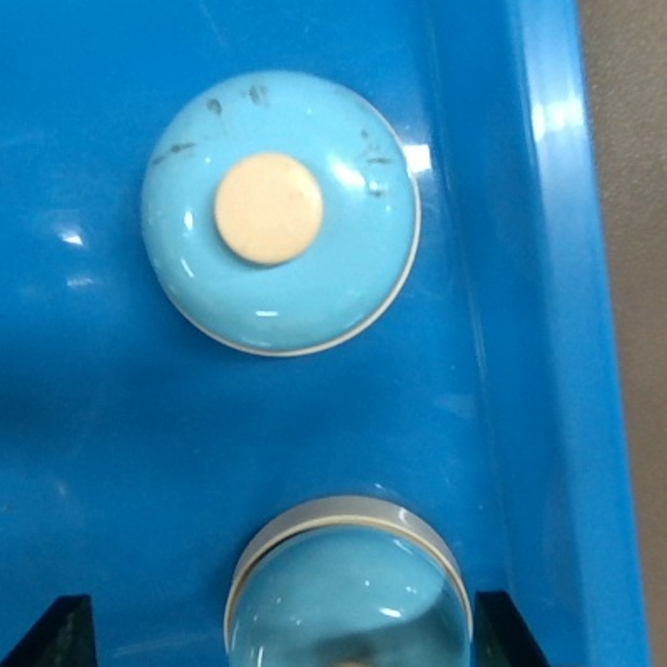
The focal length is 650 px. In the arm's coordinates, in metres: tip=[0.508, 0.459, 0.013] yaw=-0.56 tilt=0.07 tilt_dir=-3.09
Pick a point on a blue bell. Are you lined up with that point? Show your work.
Blue bell: pixel (350, 631)
Going straight down, the gripper lands at: (284, 604)
Gap right in the picture ≈ 0.017 m
Gap up in the picture ≈ 0.006 m (as if seen from straight overhead; perspective puts the point's pixel below the landing spot)
Picture right, in the arm's axes = (cos(yaw), sin(yaw)) = (cos(-0.56), sin(-0.56)) = (0.847, -0.531)
Picture up, in the arm's axes = (-sin(yaw), cos(yaw)) = (0.531, 0.847)
Move = gap right × picture right + gap up × picture up = 0.017 × (0.847, -0.531) + 0.006 × (0.531, 0.847) = (0.018, -0.004) m
Goal = tip + move = (0.508, 0.459) + (0.018, -0.004) = (0.526, 0.455) m
Length of the move = √(0.018² + (-0.004)²) = 0.018 m
Lined up (within 0.02 m)? 0.018 < 0.02, so yes
